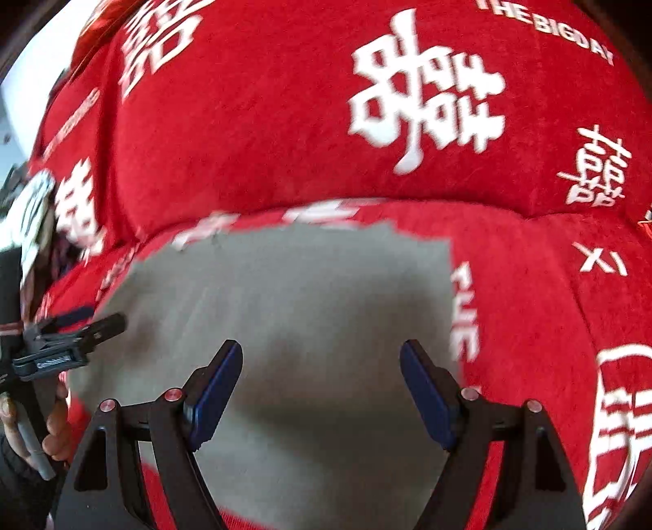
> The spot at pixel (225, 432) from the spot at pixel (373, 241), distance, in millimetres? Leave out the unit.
219
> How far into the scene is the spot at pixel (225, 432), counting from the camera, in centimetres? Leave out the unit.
15.0
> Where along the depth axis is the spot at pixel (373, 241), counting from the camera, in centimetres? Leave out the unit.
25.0
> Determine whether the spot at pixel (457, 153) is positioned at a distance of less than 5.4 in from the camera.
no
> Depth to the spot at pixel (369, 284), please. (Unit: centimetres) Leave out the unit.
21.1
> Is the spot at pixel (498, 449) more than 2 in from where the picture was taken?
yes
